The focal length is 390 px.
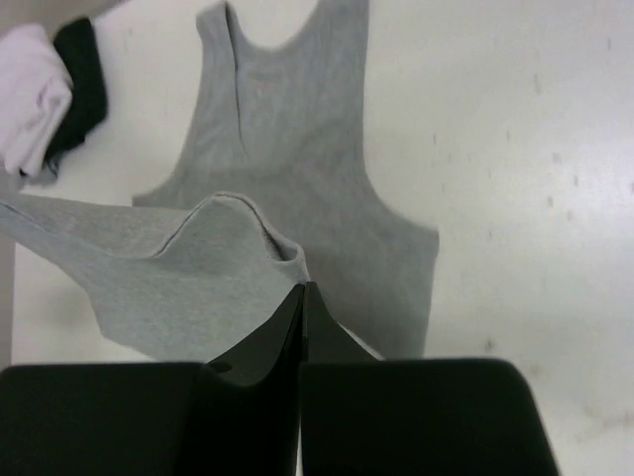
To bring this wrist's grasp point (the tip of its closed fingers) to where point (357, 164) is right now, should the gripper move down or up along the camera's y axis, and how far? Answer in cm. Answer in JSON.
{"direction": "up", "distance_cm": 8.6}

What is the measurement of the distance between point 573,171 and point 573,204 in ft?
0.07

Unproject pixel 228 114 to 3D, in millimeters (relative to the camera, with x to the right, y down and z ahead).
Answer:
(-97, -136, 416)

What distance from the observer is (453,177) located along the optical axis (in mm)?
296

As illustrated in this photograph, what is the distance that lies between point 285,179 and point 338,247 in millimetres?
87

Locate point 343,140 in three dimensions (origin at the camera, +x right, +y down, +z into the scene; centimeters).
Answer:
(2.2, -8.9, 34.5)

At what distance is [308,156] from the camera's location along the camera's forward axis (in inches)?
14.26

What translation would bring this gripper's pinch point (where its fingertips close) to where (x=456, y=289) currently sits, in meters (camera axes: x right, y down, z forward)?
(0.108, 0.016, 0.142)

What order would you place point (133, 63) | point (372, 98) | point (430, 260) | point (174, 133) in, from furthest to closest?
point (133, 63)
point (174, 133)
point (372, 98)
point (430, 260)

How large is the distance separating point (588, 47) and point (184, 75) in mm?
397

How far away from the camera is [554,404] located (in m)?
0.26

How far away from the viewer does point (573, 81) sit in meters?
0.26

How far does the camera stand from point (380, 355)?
1.038 ft

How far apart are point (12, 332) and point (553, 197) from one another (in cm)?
78.3

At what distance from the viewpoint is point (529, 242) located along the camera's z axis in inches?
10.56

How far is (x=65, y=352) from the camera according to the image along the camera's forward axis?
1.809 ft

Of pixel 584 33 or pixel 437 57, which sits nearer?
pixel 584 33

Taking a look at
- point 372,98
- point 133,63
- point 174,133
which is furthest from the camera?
point 133,63

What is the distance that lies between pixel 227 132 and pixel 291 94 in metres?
0.09

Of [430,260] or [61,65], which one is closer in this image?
[430,260]

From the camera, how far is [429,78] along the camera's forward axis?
1.016ft

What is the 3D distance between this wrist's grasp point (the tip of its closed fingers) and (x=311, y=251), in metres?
0.21

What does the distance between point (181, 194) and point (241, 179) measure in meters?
0.09

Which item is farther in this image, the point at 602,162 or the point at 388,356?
the point at 388,356

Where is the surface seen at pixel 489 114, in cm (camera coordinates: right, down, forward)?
(12.6, -9.4, 28.6)

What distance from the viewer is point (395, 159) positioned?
1.050ft

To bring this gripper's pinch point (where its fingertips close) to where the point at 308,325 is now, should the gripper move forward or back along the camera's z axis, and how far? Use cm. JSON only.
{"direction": "back", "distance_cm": 4.8}
